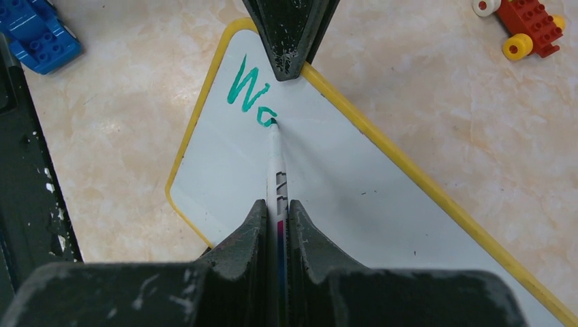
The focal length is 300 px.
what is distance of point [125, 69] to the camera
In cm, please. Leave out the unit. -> 33.5
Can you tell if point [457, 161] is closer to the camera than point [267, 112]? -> no
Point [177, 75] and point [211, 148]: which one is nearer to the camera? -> point [211, 148]
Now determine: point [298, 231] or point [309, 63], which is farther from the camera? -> point [309, 63]
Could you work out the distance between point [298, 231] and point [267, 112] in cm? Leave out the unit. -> 9.5
